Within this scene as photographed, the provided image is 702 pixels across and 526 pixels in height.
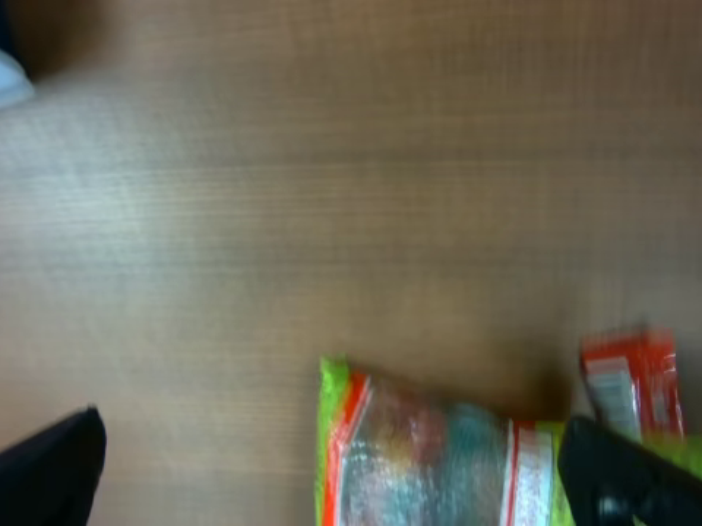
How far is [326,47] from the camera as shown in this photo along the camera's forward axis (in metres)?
0.208

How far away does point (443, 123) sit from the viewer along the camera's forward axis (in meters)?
0.207

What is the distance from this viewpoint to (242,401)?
23.3cm

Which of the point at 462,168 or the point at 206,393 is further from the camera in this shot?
the point at 206,393

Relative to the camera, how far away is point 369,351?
22.3cm

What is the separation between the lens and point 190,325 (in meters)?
0.230

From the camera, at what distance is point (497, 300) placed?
215 mm

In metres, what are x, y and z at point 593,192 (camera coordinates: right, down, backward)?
(0.103, -0.030, -0.205)

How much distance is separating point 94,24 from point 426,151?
166mm

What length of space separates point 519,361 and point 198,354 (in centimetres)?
15.3

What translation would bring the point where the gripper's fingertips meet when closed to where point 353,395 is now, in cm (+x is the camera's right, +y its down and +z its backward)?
(0.5, 2.6, -12.2)

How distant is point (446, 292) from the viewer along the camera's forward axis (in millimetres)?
217

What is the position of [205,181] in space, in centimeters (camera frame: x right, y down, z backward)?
(-6.9, -3.8, -22.0)

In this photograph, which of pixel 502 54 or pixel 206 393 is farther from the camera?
pixel 206 393

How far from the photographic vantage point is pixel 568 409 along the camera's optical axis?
218mm

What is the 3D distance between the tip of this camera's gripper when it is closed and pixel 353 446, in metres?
0.119

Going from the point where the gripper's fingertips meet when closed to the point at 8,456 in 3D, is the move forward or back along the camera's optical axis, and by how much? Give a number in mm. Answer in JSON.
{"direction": "back", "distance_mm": 26}

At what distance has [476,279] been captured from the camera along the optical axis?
21.5 cm

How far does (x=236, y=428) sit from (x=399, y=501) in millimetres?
89

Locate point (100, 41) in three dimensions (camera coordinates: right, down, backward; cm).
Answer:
(-11.8, -10.4, -21.7)

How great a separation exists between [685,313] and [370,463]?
0.491 ft

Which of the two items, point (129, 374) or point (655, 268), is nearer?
point (655, 268)

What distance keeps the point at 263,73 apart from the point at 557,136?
0.131m

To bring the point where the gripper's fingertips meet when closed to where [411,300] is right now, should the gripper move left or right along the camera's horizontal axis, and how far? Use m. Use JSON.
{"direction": "right", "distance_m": 0.032}

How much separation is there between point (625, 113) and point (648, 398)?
12.3 centimetres
